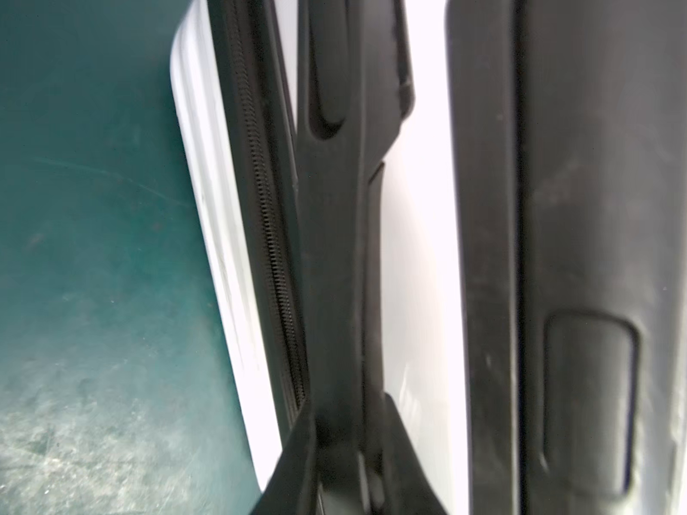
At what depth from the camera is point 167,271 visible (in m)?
0.201

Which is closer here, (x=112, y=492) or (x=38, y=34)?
(x=38, y=34)

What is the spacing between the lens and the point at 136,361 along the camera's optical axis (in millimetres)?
191

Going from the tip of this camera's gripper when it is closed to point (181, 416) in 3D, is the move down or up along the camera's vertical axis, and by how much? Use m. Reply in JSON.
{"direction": "down", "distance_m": 0.057}

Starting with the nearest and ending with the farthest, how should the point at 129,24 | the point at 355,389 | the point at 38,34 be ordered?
1. the point at 355,389
2. the point at 38,34
3. the point at 129,24

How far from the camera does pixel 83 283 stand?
6.79 inches

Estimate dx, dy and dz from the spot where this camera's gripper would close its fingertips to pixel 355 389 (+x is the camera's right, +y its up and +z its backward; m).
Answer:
(0.001, 0.021, 0.031)

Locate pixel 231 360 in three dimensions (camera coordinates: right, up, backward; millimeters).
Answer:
(-89, -77, -232)

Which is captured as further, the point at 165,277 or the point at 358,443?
the point at 165,277

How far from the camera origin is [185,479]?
21.2 centimetres

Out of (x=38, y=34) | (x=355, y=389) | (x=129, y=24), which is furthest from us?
(x=129, y=24)

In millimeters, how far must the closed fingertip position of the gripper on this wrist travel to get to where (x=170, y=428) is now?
176

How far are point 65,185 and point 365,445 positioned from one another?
20.7 centimetres

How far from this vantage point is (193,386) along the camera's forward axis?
0.214 meters

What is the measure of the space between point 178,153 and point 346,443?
8.28 inches

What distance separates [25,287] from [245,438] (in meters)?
0.176

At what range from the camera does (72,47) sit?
0.166m

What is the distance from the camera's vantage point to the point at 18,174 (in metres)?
0.154

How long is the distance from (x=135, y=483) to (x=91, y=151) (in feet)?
0.655

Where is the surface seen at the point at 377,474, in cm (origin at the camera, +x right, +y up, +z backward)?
(0.8, -4.5, -6.4)

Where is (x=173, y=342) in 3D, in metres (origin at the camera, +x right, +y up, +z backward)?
(-0.119, -0.055, -0.205)

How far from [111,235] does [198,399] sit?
0.123 meters

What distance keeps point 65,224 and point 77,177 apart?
2.6 cm

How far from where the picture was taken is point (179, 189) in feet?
0.672

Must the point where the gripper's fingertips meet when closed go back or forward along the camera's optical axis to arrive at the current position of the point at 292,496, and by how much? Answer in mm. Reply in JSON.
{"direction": "back", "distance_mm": 41}

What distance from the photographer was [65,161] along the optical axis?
0.166 metres

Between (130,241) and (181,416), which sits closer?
(130,241)
